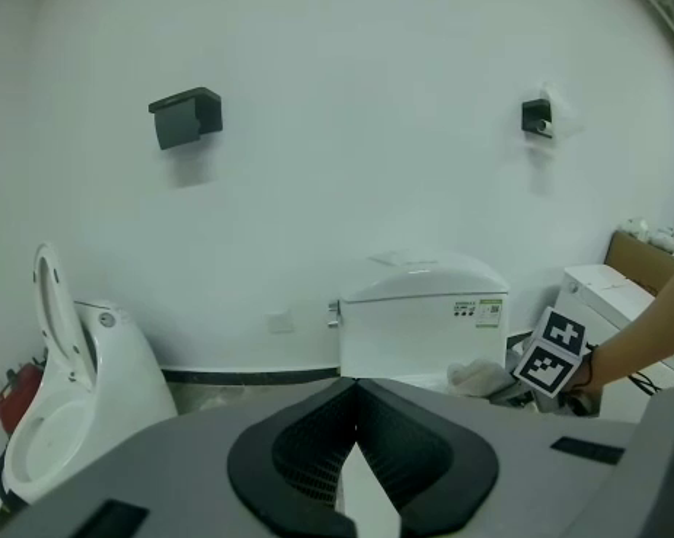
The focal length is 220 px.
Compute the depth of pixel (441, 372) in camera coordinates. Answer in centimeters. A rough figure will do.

46 centimeters.

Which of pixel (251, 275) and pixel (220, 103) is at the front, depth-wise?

Pixel (220, 103).

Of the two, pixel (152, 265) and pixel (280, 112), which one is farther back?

Pixel (152, 265).

